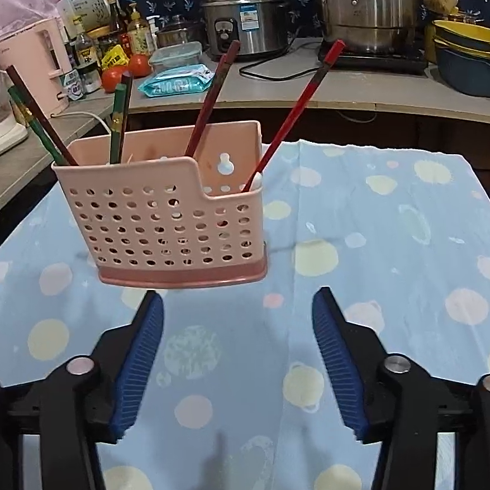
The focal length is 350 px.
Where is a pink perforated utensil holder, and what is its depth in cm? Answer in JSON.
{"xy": [162, 218], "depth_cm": 29.7}
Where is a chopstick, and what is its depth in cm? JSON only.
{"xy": [336, 50], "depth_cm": 23.4}
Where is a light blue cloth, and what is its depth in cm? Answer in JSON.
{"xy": [237, 453], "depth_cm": 21.0}
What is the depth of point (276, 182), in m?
0.473
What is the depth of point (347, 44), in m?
0.764
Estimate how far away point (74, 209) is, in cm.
30.2
